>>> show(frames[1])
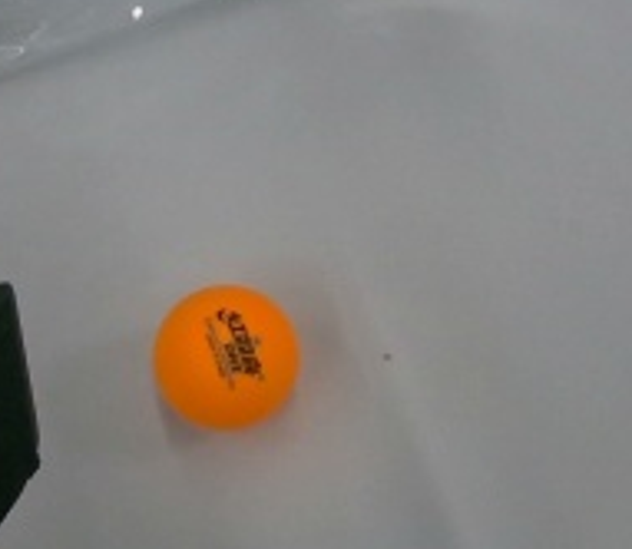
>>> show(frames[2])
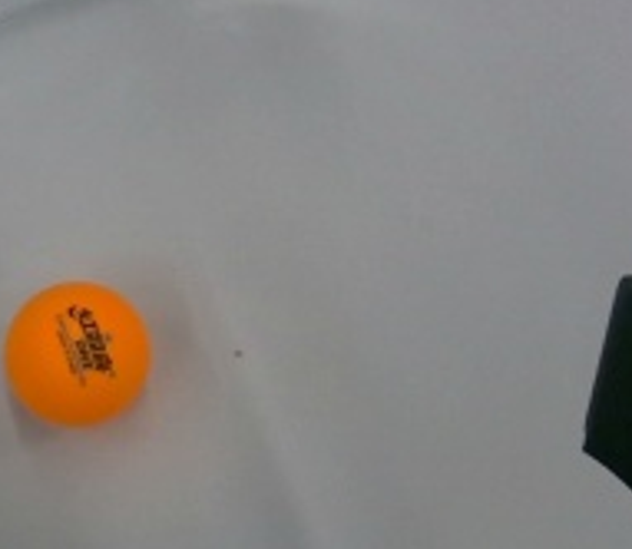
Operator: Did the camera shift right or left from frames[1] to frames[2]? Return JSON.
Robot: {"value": "right"}
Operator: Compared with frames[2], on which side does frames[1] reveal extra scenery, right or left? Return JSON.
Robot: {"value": "left"}
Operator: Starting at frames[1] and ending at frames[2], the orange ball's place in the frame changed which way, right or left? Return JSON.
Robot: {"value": "left"}
